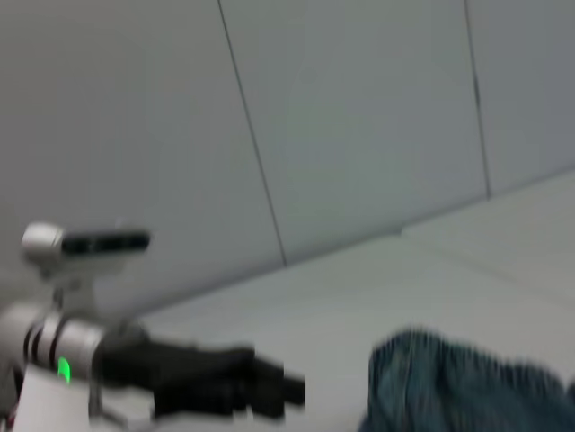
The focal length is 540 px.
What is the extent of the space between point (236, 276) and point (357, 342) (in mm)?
304

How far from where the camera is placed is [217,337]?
64.8cm

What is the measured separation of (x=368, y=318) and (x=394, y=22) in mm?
453

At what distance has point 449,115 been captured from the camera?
883 millimetres

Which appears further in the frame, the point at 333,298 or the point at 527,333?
the point at 333,298

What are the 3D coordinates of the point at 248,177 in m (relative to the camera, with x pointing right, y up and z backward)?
(-0.067, 0.059, -0.814)

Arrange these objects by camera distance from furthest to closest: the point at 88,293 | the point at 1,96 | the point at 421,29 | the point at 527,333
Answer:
the point at 421,29, the point at 1,96, the point at 527,333, the point at 88,293

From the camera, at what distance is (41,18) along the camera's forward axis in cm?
67.1

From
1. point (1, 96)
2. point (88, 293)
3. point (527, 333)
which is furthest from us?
point (1, 96)

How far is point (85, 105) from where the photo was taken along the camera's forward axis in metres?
0.715

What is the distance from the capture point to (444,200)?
92.8cm

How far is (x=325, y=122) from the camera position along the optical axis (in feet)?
2.709

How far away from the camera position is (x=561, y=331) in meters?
0.513

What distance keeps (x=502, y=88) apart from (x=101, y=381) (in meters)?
0.768

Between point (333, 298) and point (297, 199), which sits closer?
point (333, 298)

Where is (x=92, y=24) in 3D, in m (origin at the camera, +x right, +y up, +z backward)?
(-0.253, 0.242, -0.691)

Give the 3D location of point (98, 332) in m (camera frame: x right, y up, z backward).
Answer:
(-0.141, -0.083, -0.396)

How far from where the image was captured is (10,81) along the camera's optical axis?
0.678m

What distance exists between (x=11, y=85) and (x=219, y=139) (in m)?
0.269

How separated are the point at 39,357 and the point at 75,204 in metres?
0.377

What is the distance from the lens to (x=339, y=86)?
815mm

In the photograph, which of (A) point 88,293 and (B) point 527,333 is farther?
(B) point 527,333

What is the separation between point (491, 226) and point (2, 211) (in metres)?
0.671
